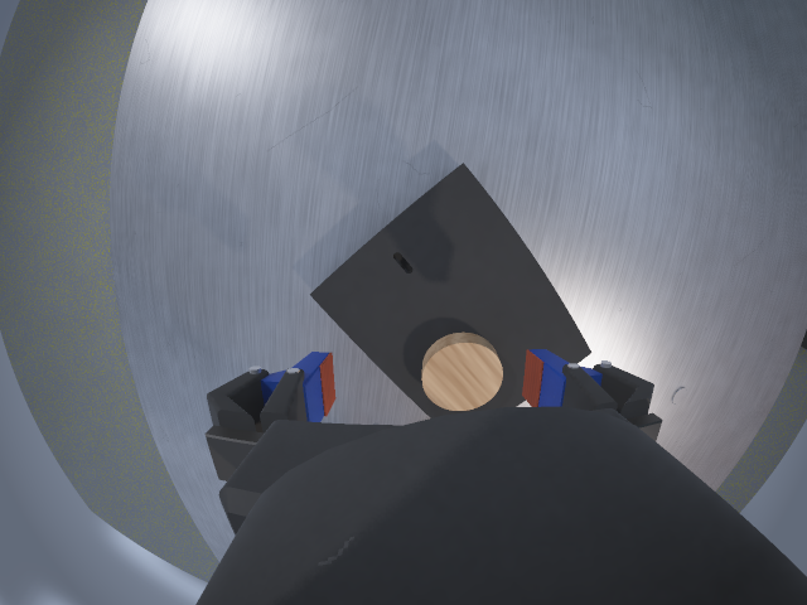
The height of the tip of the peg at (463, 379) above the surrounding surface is 1.4 cm.
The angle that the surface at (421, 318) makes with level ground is 0 degrees.
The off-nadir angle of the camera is 19 degrees.
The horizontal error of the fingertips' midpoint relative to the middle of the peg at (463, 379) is 3.4 cm.
